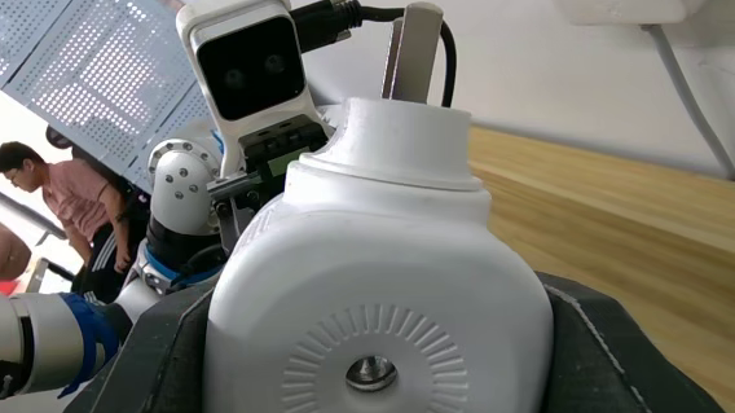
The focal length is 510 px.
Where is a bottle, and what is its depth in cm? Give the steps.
Pixel: (379, 332)
Edge pixels: (214, 297), (552, 337)
Size in the image = sqrt((552 - 214)^2 + (337 - 297)^2) = 340 px
True size ≈ 5.4 cm
Depth = focal length * true size / size in the image = 510 * 5.4 / 340 = 8.1 cm
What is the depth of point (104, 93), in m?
1.286
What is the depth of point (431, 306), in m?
0.078
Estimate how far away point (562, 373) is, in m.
0.080
